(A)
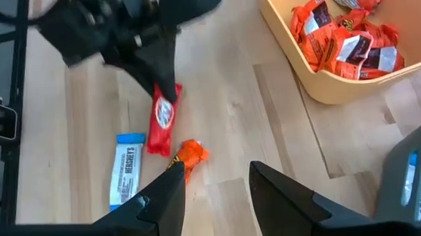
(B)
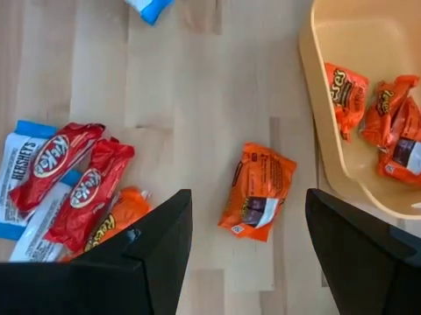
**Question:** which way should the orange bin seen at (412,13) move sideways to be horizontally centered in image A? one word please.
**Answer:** left

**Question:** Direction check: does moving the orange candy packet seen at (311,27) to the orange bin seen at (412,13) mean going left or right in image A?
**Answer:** right

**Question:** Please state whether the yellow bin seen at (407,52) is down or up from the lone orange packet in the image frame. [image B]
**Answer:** up

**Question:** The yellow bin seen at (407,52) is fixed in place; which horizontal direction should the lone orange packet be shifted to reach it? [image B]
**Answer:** right

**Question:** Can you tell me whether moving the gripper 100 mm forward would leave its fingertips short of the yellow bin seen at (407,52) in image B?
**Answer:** yes

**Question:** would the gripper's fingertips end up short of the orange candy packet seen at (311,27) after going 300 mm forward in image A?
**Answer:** no

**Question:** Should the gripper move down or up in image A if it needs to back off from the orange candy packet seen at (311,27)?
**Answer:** down

